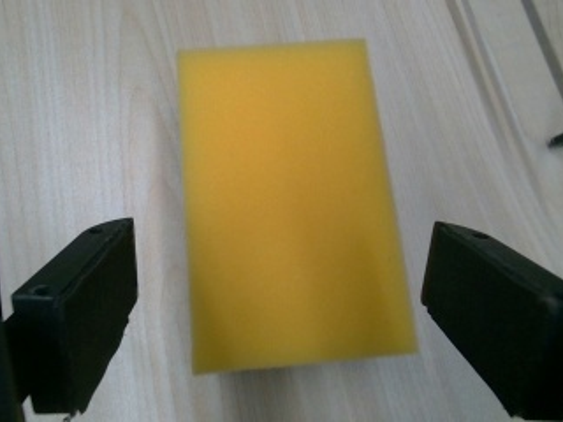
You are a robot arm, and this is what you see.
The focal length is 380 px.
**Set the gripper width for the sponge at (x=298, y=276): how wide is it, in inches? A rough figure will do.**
3

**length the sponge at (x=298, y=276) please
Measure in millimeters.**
107

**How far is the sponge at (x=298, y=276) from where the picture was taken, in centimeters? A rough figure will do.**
12

